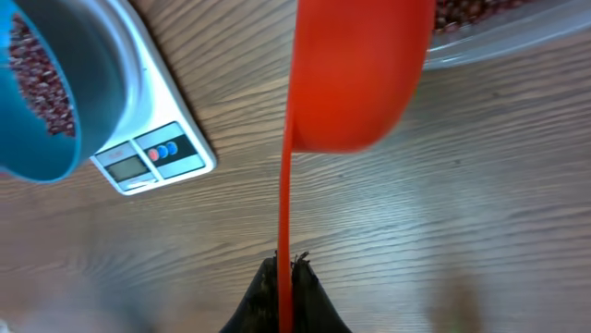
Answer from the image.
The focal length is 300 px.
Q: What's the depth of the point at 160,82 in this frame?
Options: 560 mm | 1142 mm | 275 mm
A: 275 mm
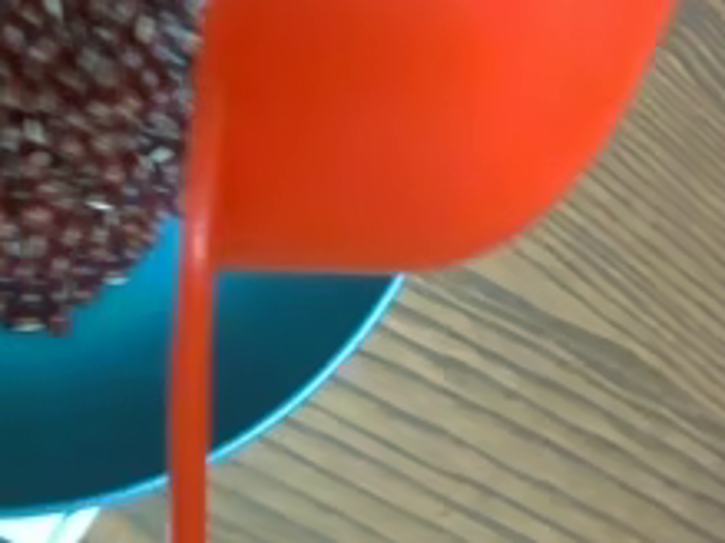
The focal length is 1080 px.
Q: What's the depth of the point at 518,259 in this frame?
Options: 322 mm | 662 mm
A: 322 mm
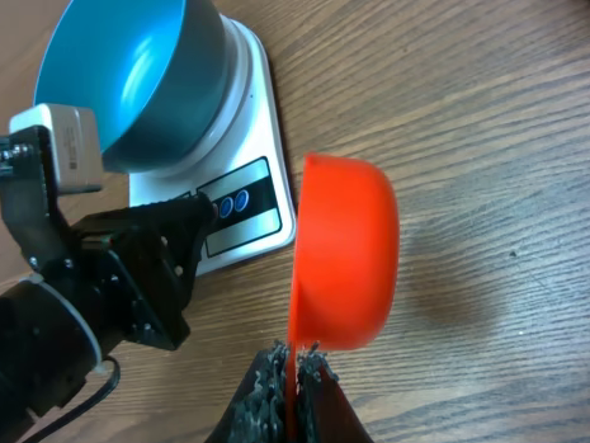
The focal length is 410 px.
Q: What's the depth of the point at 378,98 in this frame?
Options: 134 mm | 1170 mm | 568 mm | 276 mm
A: 276 mm
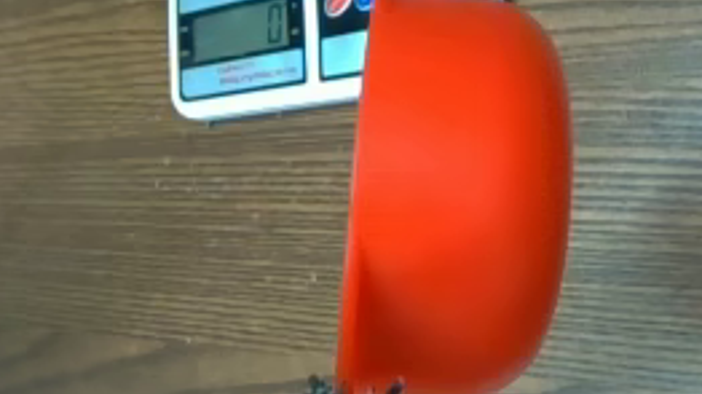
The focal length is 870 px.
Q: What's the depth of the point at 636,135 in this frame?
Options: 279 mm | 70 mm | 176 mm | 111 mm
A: 279 mm
